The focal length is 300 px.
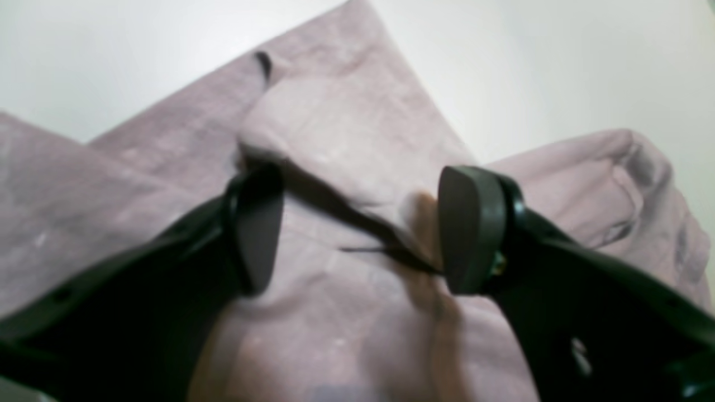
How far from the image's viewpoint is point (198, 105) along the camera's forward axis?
0.112 metres

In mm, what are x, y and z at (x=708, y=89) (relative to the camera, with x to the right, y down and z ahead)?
(308, -103, 263)

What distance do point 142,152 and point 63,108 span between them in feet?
0.083

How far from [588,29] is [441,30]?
0.118m

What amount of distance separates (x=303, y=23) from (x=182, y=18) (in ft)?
0.148

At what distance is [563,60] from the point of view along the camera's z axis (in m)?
0.186

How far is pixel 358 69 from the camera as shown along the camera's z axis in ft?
0.443

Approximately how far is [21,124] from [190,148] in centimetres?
4.8

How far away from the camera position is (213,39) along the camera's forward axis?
114 millimetres

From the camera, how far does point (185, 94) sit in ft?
0.362

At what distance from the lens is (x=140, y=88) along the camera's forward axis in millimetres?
105

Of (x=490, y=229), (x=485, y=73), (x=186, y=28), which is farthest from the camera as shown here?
(x=485, y=73)

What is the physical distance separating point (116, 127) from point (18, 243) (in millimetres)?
46

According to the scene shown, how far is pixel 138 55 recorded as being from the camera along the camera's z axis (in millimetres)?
105

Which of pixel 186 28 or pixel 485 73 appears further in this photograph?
pixel 485 73

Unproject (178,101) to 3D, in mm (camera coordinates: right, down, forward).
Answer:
(-67, -37, 109)

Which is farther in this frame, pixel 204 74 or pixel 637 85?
pixel 637 85

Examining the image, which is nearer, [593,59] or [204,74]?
[204,74]

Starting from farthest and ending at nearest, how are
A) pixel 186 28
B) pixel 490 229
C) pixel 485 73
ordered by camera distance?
pixel 485 73
pixel 186 28
pixel 490 229

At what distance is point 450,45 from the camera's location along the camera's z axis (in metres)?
0.155

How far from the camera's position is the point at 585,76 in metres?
0.194

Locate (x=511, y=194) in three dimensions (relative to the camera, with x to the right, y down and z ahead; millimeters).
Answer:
(37, -3, 77)

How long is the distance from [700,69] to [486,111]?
25.5 cm
